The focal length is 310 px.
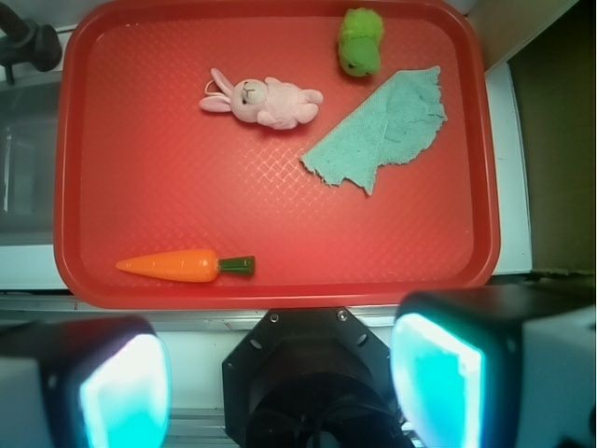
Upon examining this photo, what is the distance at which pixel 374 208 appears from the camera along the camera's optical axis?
0.288 meters

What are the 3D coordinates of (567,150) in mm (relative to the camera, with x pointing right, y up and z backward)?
(256, 70, -252)

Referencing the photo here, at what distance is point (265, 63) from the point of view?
0.965 feet

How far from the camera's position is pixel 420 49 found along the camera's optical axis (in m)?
0.299

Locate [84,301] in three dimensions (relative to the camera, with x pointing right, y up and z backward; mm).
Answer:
(-178, -66, -266)

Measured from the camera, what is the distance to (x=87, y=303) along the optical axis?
26.6 cm

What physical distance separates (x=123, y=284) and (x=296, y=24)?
0.987 feet

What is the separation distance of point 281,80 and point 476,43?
198mm

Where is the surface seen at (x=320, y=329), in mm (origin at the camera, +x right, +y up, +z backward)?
(31, -83, -255)

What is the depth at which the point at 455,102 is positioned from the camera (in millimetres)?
297

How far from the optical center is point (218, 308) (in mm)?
267

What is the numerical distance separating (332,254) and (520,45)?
9.82 inches

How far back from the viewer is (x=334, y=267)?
0.930 ft

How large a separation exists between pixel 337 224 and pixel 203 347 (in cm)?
16.6

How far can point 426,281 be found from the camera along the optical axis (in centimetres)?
28.7

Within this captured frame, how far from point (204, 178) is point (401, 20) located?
25.7 cm

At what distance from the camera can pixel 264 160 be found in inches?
11.29

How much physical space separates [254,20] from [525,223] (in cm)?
34.5
